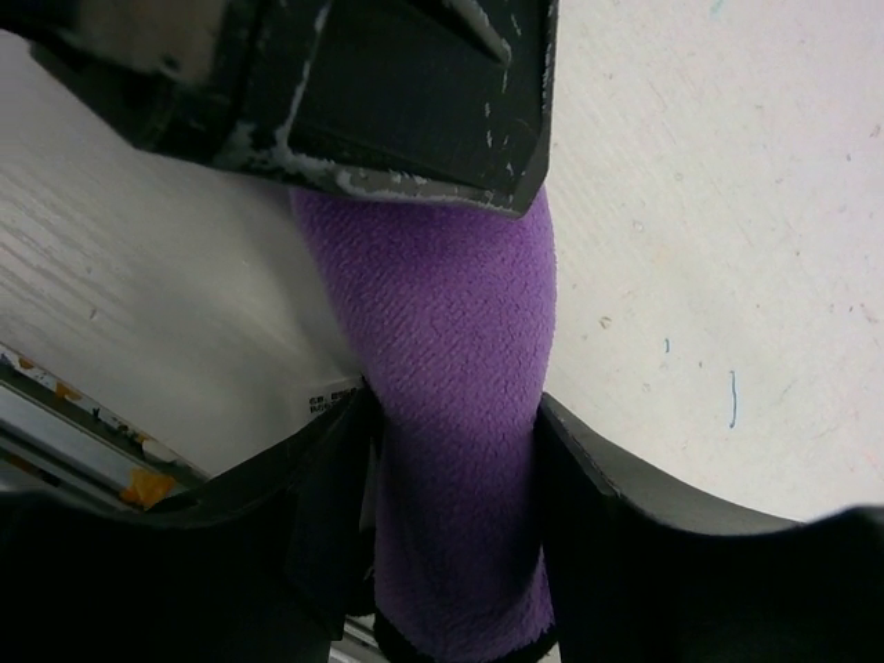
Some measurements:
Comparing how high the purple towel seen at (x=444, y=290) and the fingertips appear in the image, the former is higher.
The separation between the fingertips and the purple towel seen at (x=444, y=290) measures 40 mm.
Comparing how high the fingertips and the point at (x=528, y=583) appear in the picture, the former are higher.
